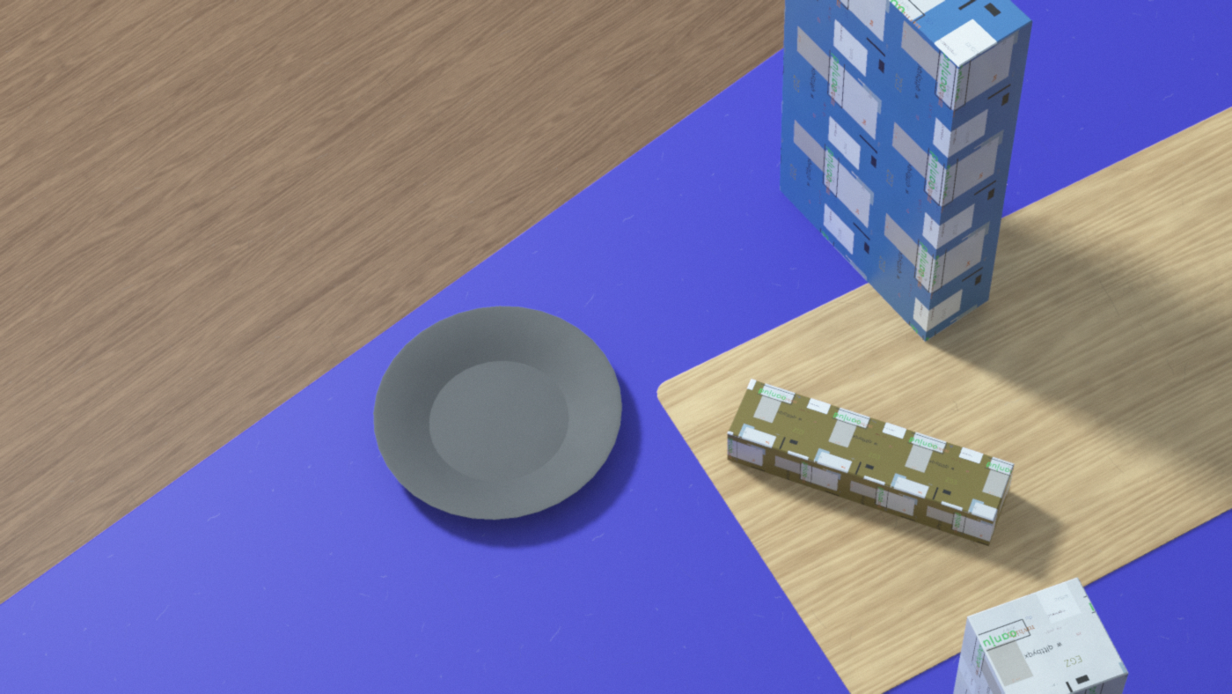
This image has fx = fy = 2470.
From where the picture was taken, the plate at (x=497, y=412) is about 5.8 ft away.
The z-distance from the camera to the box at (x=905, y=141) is 5.4 ft.
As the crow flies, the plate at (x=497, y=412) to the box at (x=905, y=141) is 1.2 ft.
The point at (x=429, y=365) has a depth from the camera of 5.9 ft.
